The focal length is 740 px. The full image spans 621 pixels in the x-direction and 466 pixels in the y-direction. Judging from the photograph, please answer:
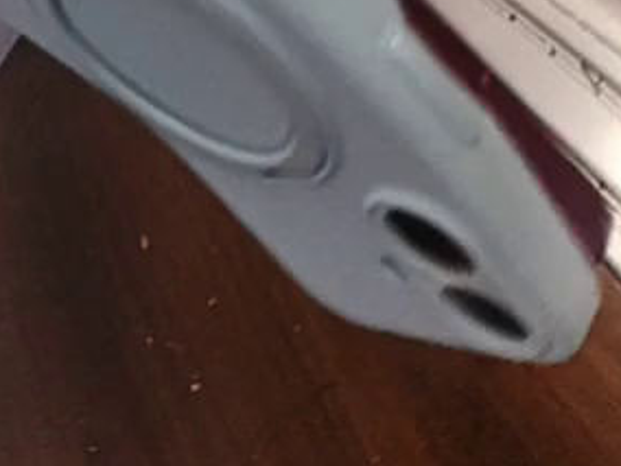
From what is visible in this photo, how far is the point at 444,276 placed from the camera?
108 mm

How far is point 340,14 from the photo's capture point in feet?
0.252

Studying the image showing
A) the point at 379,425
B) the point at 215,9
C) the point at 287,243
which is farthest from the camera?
the point at 379,425

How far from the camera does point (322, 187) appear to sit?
0.107m

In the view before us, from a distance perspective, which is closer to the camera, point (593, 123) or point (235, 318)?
point (593, 123)

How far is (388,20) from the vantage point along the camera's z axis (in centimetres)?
7.9

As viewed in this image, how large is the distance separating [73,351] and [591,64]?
0.340 meters

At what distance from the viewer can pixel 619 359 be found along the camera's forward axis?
0.231 meters

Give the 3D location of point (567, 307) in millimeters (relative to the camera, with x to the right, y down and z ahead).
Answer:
(37, 10, 101)

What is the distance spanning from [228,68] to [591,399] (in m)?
0.192

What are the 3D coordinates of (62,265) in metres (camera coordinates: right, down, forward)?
(-0.168, 0.022, 0.479)

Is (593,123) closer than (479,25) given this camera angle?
Yes

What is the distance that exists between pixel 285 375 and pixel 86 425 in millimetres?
155

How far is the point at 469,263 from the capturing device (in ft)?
0.331

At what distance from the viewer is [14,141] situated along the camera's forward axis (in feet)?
1.956

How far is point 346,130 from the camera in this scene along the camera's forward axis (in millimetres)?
91

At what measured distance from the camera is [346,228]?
0.113m

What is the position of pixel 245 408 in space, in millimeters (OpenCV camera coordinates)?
(-29, 81, 333)

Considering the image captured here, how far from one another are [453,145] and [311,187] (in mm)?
29

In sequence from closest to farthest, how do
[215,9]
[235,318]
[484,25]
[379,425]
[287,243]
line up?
[215,9] < [287,243] < [379,425] < [484,25] < [235,318]

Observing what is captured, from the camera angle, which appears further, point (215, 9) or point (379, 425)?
point (379, 425)

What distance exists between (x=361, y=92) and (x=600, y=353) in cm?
18.9
